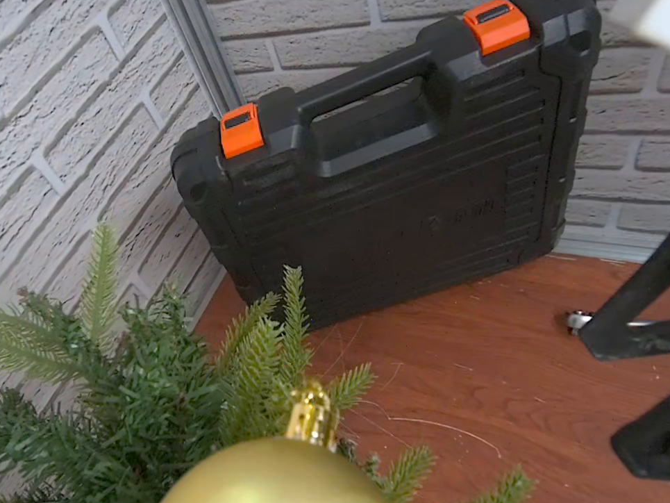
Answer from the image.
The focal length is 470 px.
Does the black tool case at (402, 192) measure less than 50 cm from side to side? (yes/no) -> Yes.
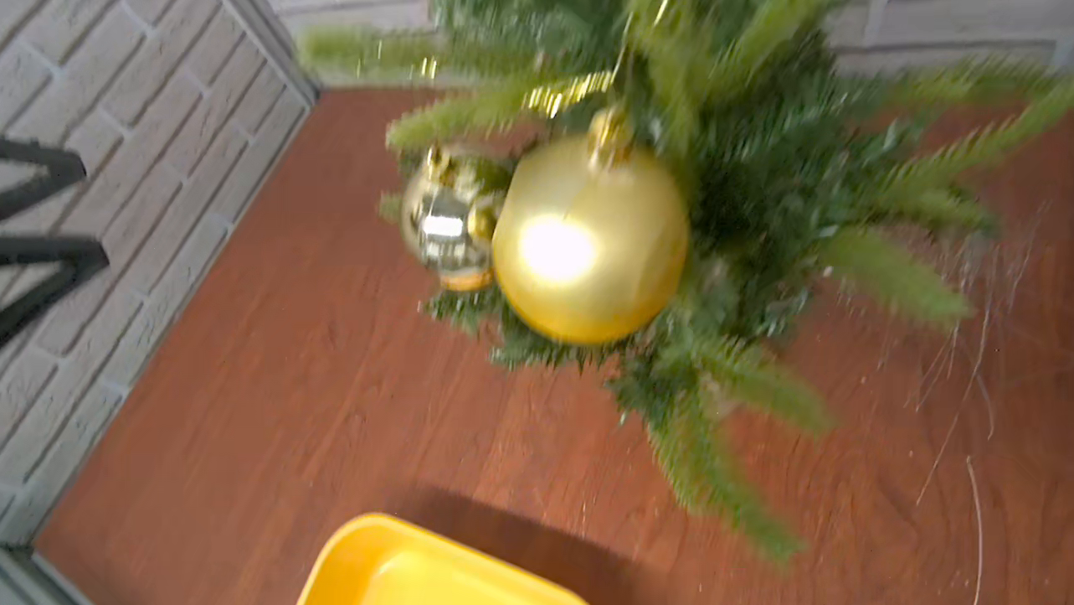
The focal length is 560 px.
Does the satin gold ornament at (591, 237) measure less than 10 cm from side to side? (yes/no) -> Yes.
